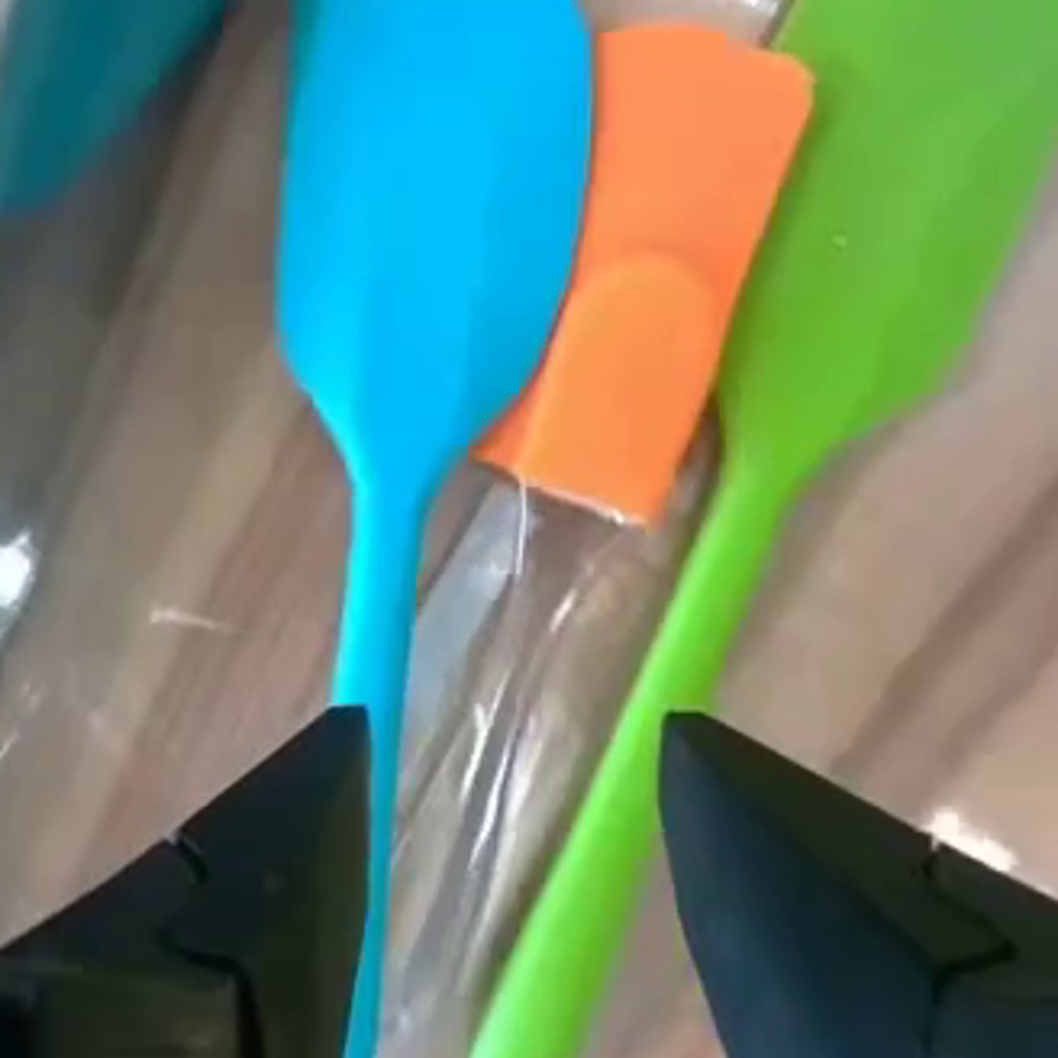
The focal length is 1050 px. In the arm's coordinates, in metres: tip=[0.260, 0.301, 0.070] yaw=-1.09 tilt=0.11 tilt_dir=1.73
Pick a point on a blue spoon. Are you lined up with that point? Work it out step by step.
Blue spoon: at (424, 208)
Where the gripper would land: (529, 595)
Offset right in the picture ≈ -0.014 m
Offset up in the picture ≈ 0.055 m
Picture right, in the arm's axes = (cos(yaw), sin(yaw)) = (cos(-1.09), sin(-1.09)) = (0.462, -0.887)
Picture up, in the arm's axes = (-sin(yaw), cos(yaw)) = (0.887, 0.462)
Move = offset right × picture right + offset up × picture up = -0.014 × (0.462, -0.887) + 0.055 × (0.887, 0.462) = (0.042, 0.038) m
New position = tip + move = (0.260, 0.301) + (0.042, 0.038) = (0.302, 0.339) m
Distance to move = √(0.042² + 0.038²) = 0.057 m
Lined up (within 0.02 m)? 0.057 ≥ 0.02, so no
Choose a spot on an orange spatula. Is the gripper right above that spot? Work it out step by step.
Orange spatula: at (659, 275)
Where the gripper would land: (529, 595)
Offset right in the picture ≈ 0.015 m
Offset up in the picture ≈ 0.046 m
Picture right, in the arm's axes = (cos(yaw), sin(yaw)) = (cos(-1.09), sin(-1.09)) = (0.462, -0.887)
Picture up, in the arm's axes = (-sin(yaw), cos(yaw)) = (0.887, 0.462)
Move = offset right × picture right + offset up × picture up = 0.015 × (0.462, -0.887) + 0.046 × (0.887, 0.462) = (0.048, 0.008) m
New position = tip + move = (0.260, 0.301) + (0.048, 0.008) = (0.308, 0.309) m
Distance to move = √(0.048² + 0.008²) = 0.049 m
Lined up (within 0.02 m)? 0.049 ≥ 0.02, so no
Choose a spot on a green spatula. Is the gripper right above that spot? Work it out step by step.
Green spatula: at (804, 404)
Where the gripper would land: (529, 595)
Offset right in the picture ≈ 0.037 m
Offset up in the picture ≈ 0.029 m
Picture right, in the arm's axes = (cos(yaw), sin(yaw)) = (cos(-1.09), sin(-1.09)) = (0.462, -0.887)
Picture up, in the arm's axes = (-sin(yaw), cos(yaw)) = (0.887, 0.462)
Move = offset right × picture right + offset up × picture up = 0.037 × (0.462, -0.887) + 0.029 × (0.887, 0.462) = (0.043, -0.019) m
New position = tip + move = (0.260, 0.301) + (0.043, -0.019) = (0.303, 0.282) m
Distance to move = √(0.043² + (-0.019)²) = 0.047 m
Lined up (within 0.02 m)? 0.047 ≥ 0.02, so no
